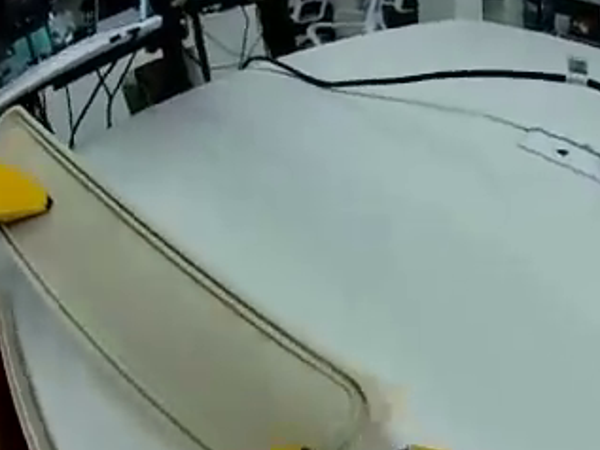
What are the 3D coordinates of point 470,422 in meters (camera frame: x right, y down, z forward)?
(0.060, 0.071, 0.121)

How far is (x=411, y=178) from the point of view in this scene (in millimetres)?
255

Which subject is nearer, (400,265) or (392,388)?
(392,388)

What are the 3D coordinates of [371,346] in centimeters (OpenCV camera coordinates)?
(2.9, 5.0, 15.7)

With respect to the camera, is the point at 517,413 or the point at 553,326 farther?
the point at 553,326

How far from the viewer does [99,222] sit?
0.507ft

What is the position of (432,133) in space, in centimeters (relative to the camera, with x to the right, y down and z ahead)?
(10.5, -7.7, 30.7)

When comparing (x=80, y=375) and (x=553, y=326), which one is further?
(x=80, y=375)

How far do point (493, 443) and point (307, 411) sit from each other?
0.221 feet

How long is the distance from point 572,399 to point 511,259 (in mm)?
82

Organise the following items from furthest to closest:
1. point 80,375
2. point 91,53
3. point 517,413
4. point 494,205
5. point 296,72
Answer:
point 296,72, point 91,53, point 494,205, point 80,375, point 517,413

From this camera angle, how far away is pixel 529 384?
0.415 ft

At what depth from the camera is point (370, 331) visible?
0.538 feet

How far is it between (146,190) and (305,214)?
14.8cm

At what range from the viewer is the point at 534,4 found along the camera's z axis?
9.861ft

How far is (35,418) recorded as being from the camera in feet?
0.487

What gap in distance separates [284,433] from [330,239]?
0.119 metres

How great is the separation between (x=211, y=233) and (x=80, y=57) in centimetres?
34.0

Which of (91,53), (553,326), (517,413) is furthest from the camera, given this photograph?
(91,53)

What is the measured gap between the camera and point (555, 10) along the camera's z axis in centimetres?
329.7

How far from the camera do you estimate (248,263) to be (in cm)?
21.3

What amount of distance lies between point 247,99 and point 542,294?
383mm

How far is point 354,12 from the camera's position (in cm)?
330.0
